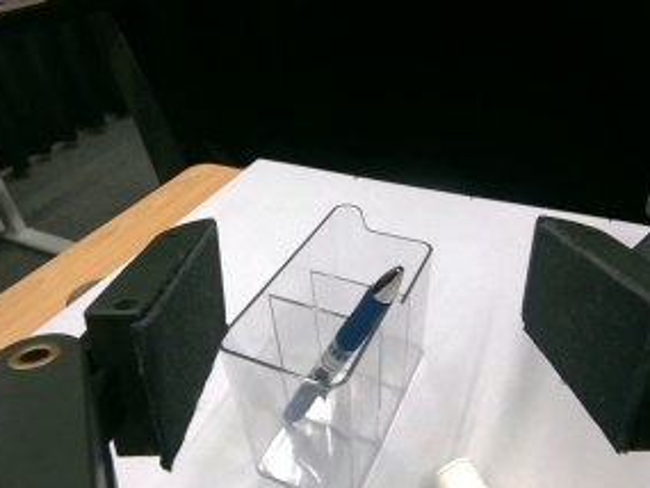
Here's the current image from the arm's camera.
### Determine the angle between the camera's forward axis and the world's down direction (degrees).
55 deg

